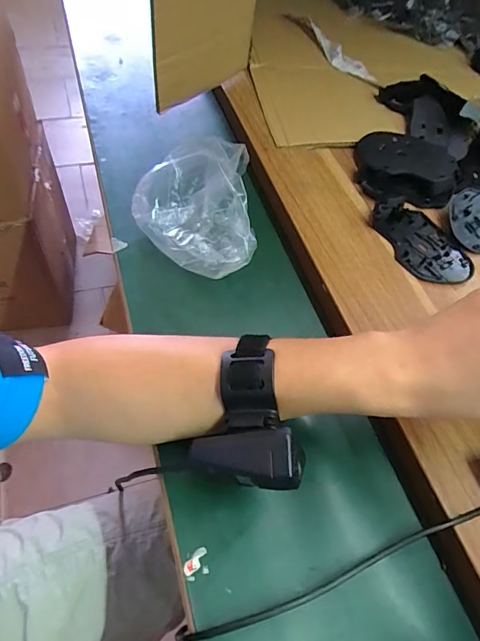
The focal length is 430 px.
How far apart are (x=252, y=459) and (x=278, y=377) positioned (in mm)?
53

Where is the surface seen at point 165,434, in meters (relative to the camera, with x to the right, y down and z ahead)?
(-0.053, 0.081, 0.310)

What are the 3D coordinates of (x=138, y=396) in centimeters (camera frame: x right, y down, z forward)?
(-6.9, 5.2, 29.6)

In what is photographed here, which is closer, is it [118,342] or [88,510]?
[118,342]

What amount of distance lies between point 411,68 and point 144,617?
0.843 meters

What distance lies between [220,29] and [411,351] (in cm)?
55.5

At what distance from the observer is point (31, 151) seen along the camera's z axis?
1.009 meters

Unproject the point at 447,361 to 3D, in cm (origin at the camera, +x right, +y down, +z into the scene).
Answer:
(12.1, 2.4, 25.3)

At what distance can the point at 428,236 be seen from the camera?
1.499 feet

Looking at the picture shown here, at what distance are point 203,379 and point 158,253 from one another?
0.193 metres

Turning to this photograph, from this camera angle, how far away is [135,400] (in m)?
0.297

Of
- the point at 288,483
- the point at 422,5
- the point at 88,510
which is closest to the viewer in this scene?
the point at 288,483

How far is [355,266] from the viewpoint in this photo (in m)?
0.425

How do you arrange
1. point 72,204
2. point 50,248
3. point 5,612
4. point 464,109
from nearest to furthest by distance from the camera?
1. point 5,612
2. point 464,109
3. point 50,248
4. point 72,204

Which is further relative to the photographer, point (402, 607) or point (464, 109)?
point (464, 109)

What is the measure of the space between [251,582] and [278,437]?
0.106m

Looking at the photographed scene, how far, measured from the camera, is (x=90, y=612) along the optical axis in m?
0.395

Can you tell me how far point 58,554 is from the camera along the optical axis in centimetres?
40.1

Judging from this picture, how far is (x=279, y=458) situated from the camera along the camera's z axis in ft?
0.854

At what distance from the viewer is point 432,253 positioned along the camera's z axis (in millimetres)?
443

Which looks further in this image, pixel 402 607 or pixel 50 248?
pixel 50 248

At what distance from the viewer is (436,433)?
33.1 cm

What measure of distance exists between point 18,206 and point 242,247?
0.666 meters
